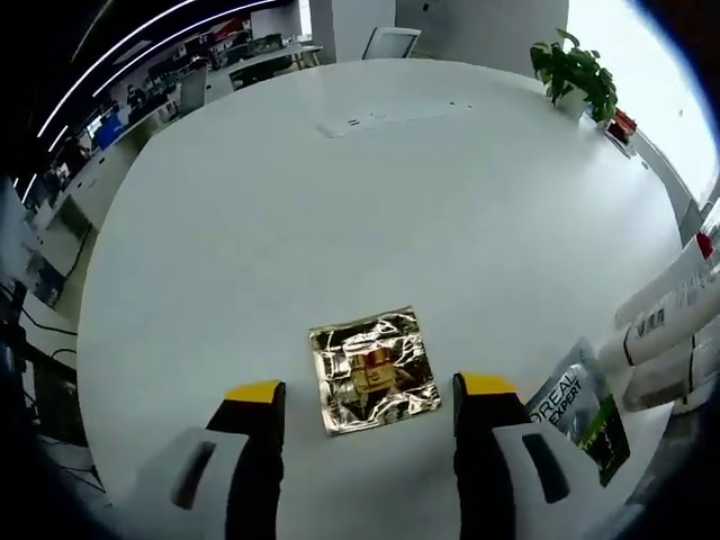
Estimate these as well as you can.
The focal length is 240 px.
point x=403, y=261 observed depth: 16.2 centimetres
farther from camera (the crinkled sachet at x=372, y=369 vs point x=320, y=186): point x=320, y=186
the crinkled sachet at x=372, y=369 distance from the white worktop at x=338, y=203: 13.4 centimetres
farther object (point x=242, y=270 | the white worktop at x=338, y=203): the white worktop at x=338, y=203
